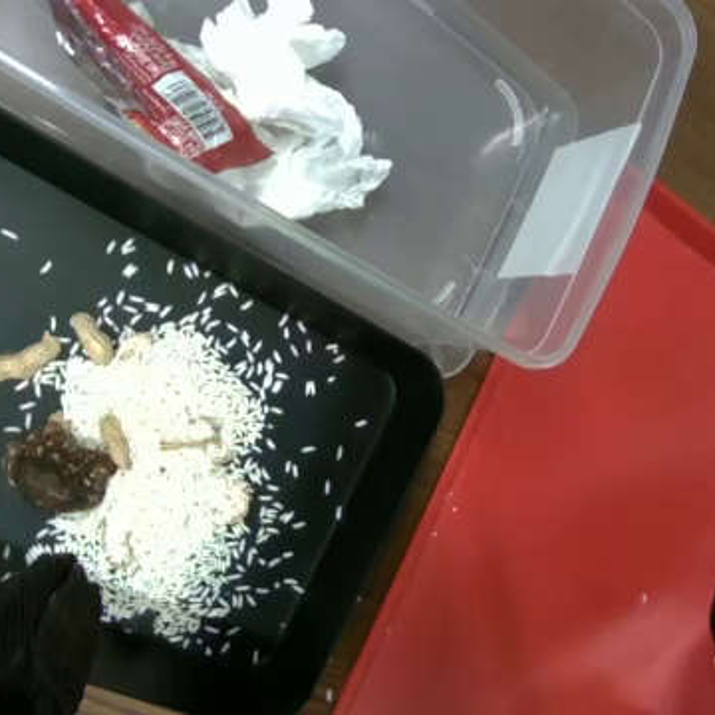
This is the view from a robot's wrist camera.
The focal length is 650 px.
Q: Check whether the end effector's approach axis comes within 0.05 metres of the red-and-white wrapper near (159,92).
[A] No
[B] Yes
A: [A]
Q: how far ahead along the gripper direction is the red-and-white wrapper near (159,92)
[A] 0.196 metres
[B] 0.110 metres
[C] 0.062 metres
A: [A]
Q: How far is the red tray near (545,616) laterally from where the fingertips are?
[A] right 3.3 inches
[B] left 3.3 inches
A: [A]
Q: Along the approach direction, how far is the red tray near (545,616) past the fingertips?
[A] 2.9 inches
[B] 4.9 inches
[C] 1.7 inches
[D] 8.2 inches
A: [D]
